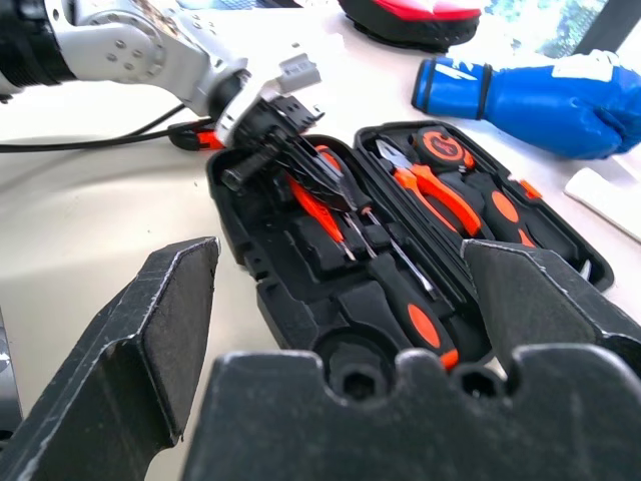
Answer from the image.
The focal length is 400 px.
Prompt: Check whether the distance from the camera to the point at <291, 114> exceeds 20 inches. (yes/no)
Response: No

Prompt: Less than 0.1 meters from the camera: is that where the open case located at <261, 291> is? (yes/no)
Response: No

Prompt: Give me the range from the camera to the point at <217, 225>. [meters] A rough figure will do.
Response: 0.29 meters

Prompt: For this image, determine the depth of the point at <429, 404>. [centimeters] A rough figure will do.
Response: 5 centimeters

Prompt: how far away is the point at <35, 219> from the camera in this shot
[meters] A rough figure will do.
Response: 0.27 meters

